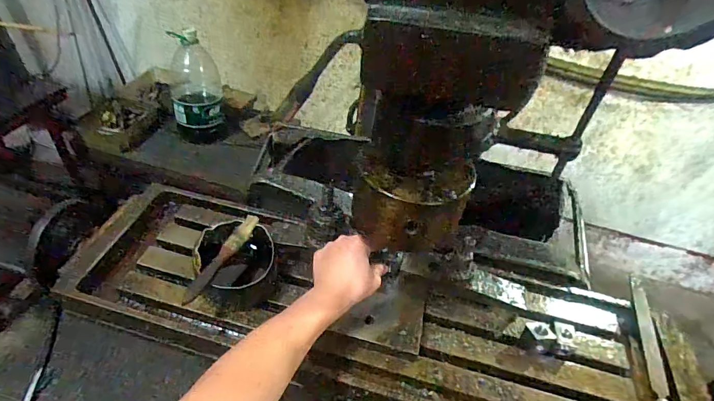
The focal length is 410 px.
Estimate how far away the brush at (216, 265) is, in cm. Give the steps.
Edges: (257, 216), (182, 302)
True span across the line of sight: about 14.4 cm
Span in the image = sqrt((257 - 182)^2 + (302 - 216)^2) = 114 px
Depth = focal length * true span / span in the image = 410 * 14.4 / 114 = 51.8 cm
